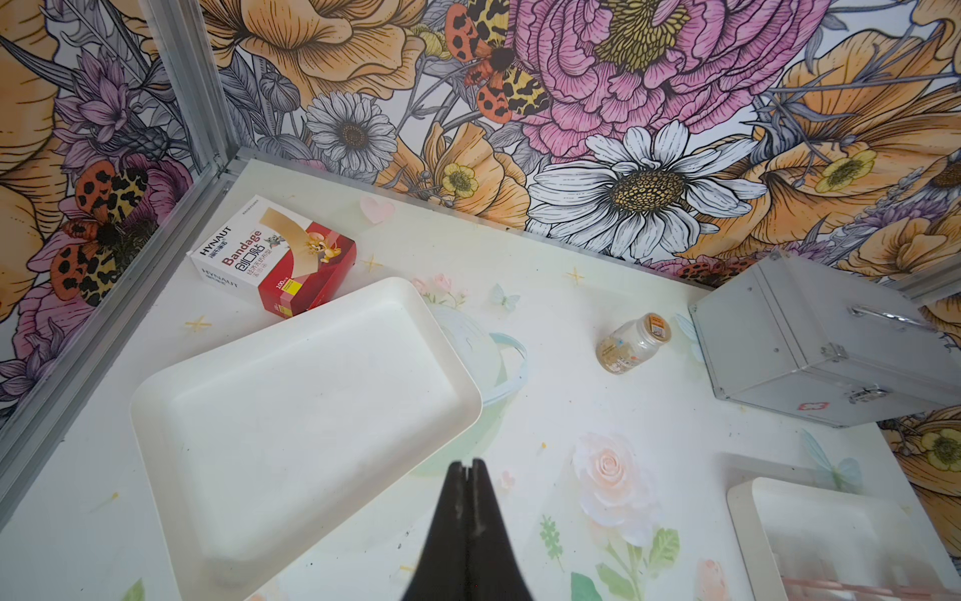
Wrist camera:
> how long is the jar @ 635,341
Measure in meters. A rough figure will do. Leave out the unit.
0.10
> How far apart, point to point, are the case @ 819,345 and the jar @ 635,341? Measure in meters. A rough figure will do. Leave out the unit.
0.21
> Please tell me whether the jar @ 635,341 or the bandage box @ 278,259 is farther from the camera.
jar
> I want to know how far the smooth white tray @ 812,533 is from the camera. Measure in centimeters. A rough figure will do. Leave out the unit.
45
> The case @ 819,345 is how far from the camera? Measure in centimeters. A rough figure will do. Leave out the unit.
41
